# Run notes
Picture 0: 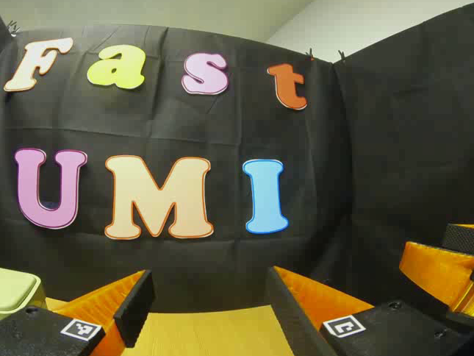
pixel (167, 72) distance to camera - 78.3 cm.
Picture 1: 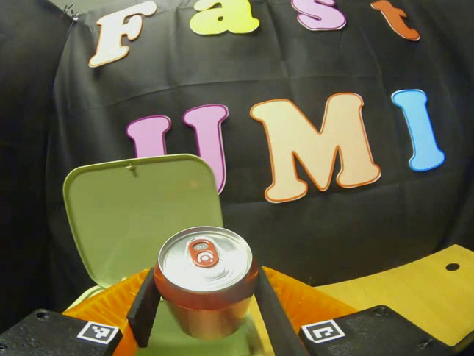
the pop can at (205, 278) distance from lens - 11.9 cm.
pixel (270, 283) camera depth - 12.5 cm.
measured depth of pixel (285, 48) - 61.5 cm.
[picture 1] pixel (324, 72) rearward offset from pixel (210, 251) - 47.3 cm.
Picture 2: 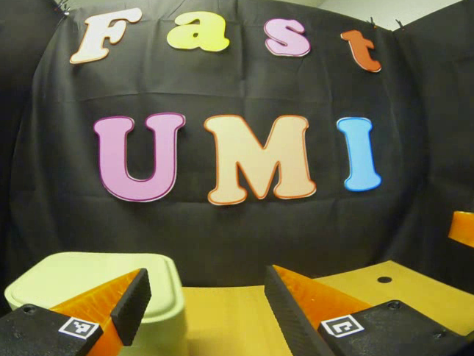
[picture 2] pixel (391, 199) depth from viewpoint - 72.2 cm.
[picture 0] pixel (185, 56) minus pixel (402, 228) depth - 12.0 cm.
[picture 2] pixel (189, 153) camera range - 69.4 cm.
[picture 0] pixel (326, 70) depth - 93.7 cm.
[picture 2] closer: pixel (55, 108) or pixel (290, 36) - Pixel (55, 108).
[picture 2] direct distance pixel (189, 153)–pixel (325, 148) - 44.6 cm.
